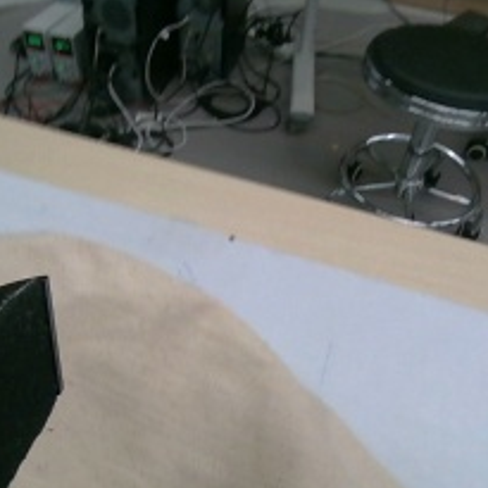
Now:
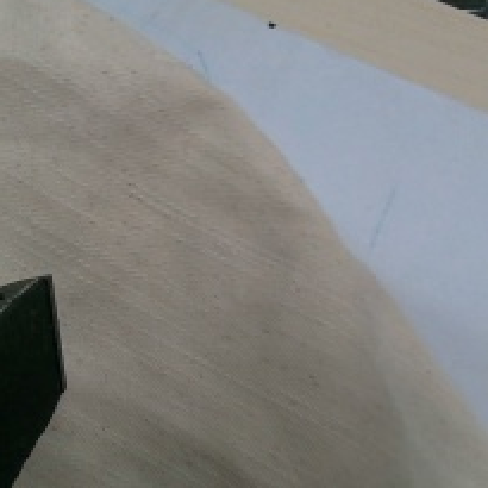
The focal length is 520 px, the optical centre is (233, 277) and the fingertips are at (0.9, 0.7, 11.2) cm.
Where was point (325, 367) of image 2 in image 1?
[297, 456]
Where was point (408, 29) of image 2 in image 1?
[326, 229]
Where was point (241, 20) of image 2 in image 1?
[210, 236]
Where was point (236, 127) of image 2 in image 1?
[224, 317]
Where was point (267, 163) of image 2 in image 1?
[245, 336]
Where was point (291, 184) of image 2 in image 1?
[261, 347]
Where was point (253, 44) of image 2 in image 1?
[220, 252]
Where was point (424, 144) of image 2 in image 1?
[349, 308]
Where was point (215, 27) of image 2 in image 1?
[192, 243]
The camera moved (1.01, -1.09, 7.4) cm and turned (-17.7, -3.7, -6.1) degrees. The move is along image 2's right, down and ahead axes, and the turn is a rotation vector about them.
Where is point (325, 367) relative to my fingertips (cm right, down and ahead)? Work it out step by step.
Match in image 1: (297, 456)
Lens distortion: small
With the camera's turn undone = (297, 456) rotated by (17.7, 3.7, 6.1) degrees = (317, 297)
Disparity in y = 297 - 367 = -70 px
Pixels from centre = 297 - 277 = 20 px
Depth = (focal length * move down - pixels from centre * move ahead) / disparity = (520 * (-1.09) - 20 * 7.4) / (-70) = (-566.8 - 148) / (-70) = -714.8 / (-70) = 10.2 cm
Right of the camera = (x - centre x) * depth / focal length = (325 - 233) * 10.2 / 520 = 1.8 cm
Down from the camera = (y - centre y) * depth / focal length = (367 - 277) * 10.2 / 520 = 1.8 cm
Offset = (right, down, depth) - fingertips = (1.8, 1.8, 10.2) - (0.9, 0.7, 11.2) = (0.9, 1.1, -1.0) cm
Is that point where the fingertips would close? yes
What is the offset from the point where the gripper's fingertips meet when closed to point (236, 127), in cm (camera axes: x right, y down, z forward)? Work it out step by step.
Match in image 1: (224, 317)
Lens distortion: small
With the camera's turn undone = (224, 317) rotated by (17.7, 3.7, 6.1) degrees = (262, 155)
Disparity in y = 155 - 127 = 28 px
Pixels from centre = 155 - 277 = -122 px
Depth = (focal length * move down - pixels from centre * move ahead) / disparity = (520 * (-1.09) - (-122) * 7.4) / 28 = (-566.8 - (-902.8)) / 28 = 336 / 28 = 12.0 cm
Right of the camera = (x - centre x) * depth / focal length = (236 - 233) * 12.0 / 520 = 0.1 cm
Down from the camera = (y - centre y) * depth / focal length = (127 - 277) * 12.0 / 520 = -3.5 cm
Offset = (right, down, depth) - fingertips = (0.1, -3.5, 12.0) - (0.9, 0.7, 11.2) = (-0.8, -4.2, 0.8) cm
Is that point where the fingertips would close? no
